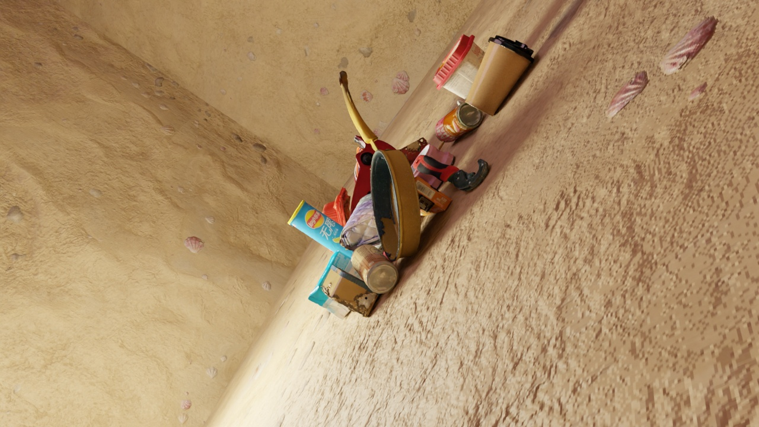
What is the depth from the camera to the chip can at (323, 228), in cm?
137.7
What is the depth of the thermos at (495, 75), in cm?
102.1
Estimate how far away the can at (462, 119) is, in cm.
116.2
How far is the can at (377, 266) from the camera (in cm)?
97.8
